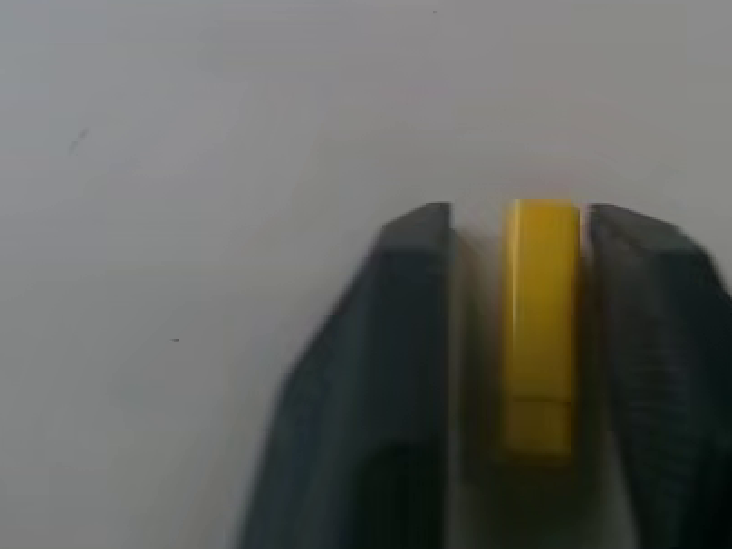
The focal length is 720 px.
### What's the end-to-end length of the cap? Measure in cm. Roughly is fine. Don't use digits.
Three centimetres.

